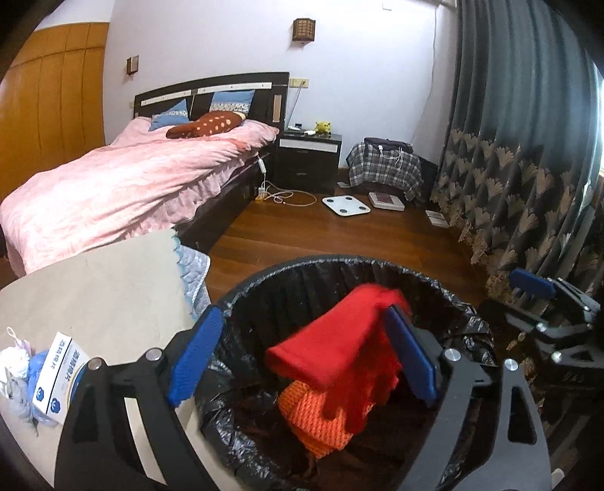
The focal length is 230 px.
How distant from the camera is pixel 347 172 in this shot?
2013 mm

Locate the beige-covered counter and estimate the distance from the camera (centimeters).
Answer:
(113, 295), 25.5 centimeters

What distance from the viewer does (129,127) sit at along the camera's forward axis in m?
1.71

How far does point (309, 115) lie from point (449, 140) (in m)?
1.25

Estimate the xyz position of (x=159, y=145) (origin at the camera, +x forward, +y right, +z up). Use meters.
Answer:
(1.137, -0.900, 0.637)

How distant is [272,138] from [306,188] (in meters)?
0.52

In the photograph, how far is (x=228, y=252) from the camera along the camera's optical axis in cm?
117.6

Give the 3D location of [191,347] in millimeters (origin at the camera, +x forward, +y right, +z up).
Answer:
(78, -44, -39)

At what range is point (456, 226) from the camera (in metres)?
1.44

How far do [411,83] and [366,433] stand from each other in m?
2.33

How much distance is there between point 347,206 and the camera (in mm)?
1724

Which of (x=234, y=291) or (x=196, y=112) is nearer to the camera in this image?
(x=234, y=291)

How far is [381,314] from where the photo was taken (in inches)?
4.55

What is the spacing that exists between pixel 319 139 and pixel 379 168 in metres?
0.55

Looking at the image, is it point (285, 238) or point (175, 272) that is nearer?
point (175, 272)

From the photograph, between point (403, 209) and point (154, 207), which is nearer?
point (154, 207)

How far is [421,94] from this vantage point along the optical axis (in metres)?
1.57

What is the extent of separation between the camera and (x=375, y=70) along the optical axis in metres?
1.54
